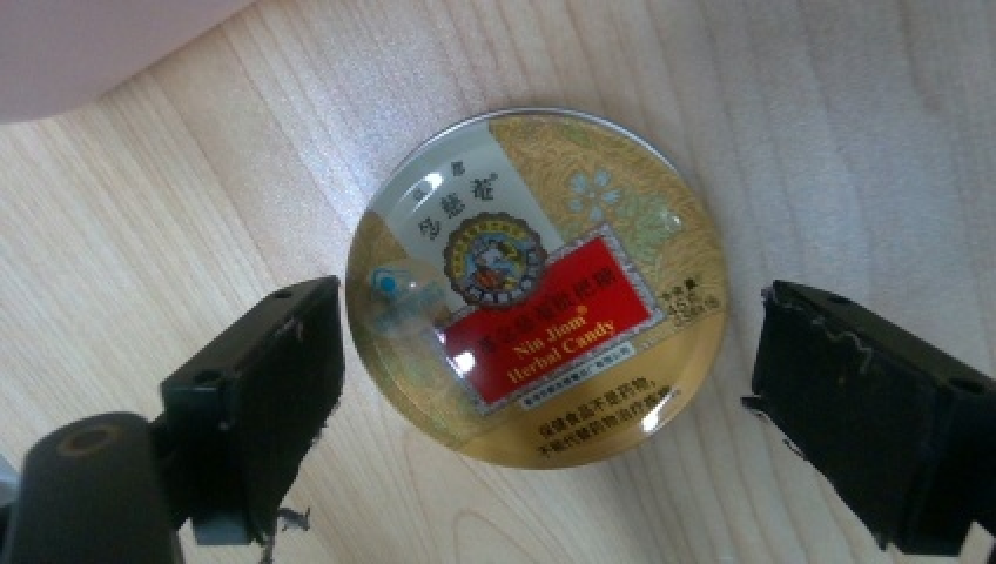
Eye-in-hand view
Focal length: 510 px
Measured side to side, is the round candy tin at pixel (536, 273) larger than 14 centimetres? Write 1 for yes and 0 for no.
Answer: 0
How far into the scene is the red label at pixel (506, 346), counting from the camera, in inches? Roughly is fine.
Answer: In camera coordinates, the red label at pixel (506, 346) has a depth of 4 inches.
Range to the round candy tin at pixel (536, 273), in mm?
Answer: In this image, the depth of the round candy tin at pixel (536, 273) is roughly 96 millimetres.
